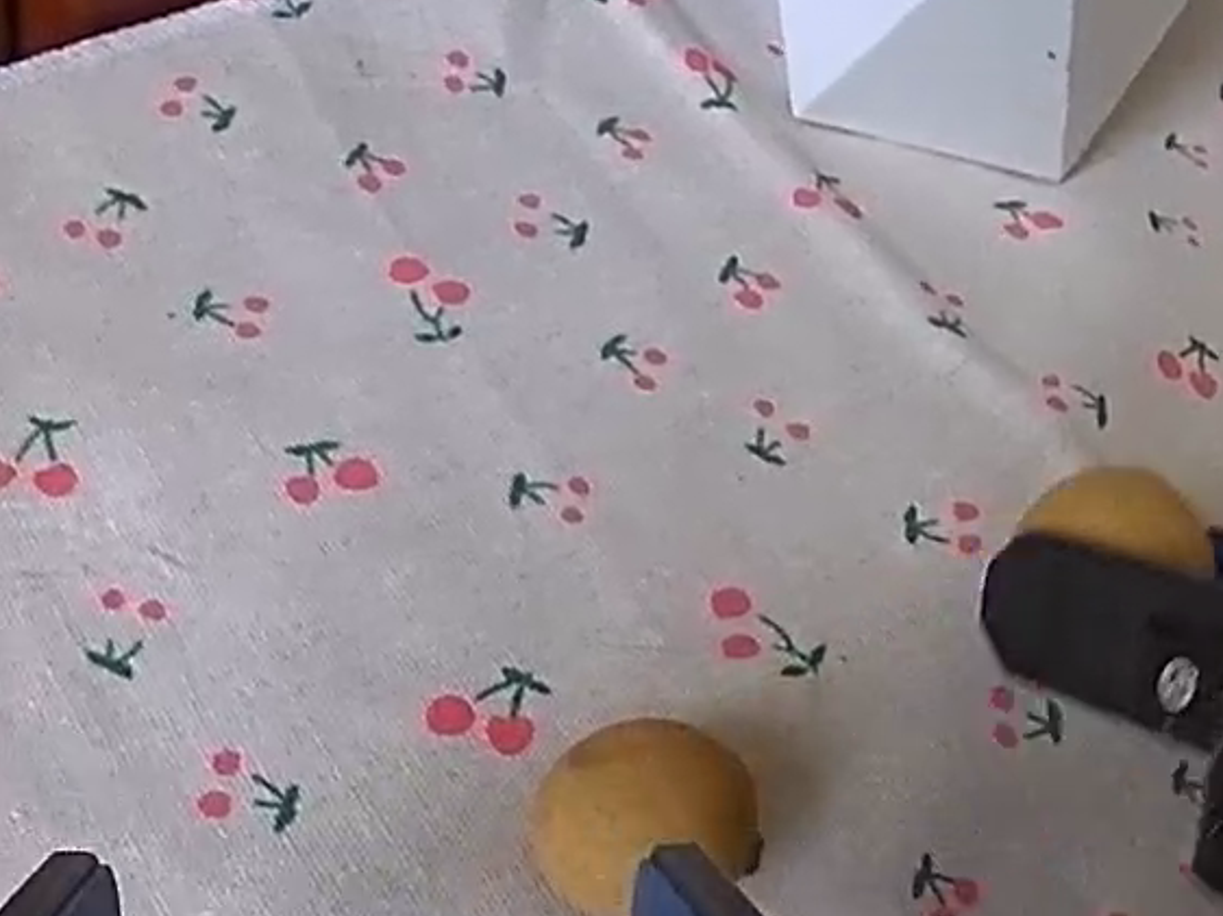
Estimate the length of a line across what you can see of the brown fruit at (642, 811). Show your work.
Physical size ≈ 2.8 cm
Endpoints: (532, 849), (749, 776)
Size in pixels = sqrt((749 - 532)^2 + (849 - 776)^2) = 229 px
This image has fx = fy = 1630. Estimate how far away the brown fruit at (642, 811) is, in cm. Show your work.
Distance from the camera = focal length * physical size / size in pixels = 1630 * 2.8 / 229 = 19.9 cm
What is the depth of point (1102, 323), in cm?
27.1
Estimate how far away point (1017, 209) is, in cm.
29.5
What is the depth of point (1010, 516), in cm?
24.0
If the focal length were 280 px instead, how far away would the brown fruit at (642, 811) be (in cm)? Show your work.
Distance from the camera = focal length * physical size / size in pixels = 280 * 2.8 / 229 = 3.4 cm
